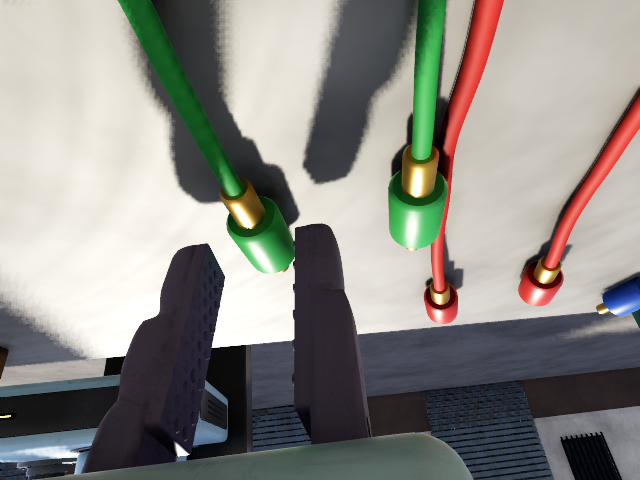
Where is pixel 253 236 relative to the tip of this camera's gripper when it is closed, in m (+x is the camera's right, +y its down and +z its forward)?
(-0.013, -0.003, -0.007)

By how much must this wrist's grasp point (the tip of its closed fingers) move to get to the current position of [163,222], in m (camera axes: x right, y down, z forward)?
(-0.046, -0.008, 0.009)

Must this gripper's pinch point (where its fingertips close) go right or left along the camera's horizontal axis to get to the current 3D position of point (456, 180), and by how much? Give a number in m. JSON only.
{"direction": "right", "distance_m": 0.051}

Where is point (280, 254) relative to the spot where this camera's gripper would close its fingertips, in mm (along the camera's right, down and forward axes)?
(-6, 3, 5)

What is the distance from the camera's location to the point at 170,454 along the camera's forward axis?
8.3 centimetres

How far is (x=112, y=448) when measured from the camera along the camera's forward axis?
0.236 ft

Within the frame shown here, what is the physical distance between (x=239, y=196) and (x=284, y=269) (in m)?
0.048

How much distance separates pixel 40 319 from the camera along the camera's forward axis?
0.188 m

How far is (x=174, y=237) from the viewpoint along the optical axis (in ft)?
0.448

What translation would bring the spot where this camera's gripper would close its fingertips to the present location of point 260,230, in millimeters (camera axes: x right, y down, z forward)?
(-11, -5, -7)

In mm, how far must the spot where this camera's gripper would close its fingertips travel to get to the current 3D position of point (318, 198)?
18

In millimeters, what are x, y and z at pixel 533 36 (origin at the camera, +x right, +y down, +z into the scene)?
(46, -44, 82)

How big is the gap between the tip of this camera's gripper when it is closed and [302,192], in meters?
0.017

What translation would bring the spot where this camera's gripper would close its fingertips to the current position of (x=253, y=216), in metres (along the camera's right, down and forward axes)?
(-0.012, -0.009, -0.010)

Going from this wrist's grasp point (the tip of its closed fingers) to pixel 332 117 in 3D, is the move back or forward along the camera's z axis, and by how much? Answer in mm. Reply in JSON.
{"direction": "back", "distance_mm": 23}

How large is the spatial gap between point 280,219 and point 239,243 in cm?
1.4

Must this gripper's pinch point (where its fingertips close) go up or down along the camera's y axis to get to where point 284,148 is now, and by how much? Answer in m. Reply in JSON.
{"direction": "up", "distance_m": 0.027}

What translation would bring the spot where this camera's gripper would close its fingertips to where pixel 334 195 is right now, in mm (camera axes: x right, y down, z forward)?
(12, -17, 6)

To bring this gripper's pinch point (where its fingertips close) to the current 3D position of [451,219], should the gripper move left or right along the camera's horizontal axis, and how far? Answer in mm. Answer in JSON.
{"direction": "right", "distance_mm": 57}
